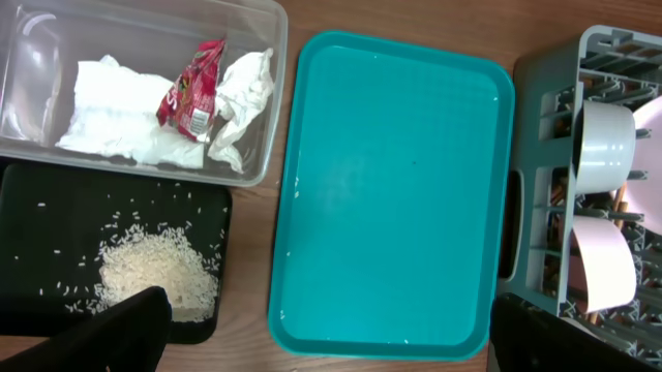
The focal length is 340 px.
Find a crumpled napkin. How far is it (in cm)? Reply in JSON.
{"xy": [115, 115], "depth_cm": 37.8}
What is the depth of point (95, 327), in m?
0.068
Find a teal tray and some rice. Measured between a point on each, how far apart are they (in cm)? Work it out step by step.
Teal tray: pixel (393, 186), depth: about 45.2 cm
Rice: pixel (156, 273), depth: about 39.7 cm
Offset across the image: about 30.9 cm
Depth offset = 45.2 - 39.7 = 5.5 cm
Total distance = sqrt(offset across the image^2 + depth offset^2) = sqrt(30.9^2 + 5.5^2) = 31.4 cm
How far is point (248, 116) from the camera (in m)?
0.388
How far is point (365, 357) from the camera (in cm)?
43.6
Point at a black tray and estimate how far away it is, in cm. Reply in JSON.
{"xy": [41, 208], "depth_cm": 38.4}
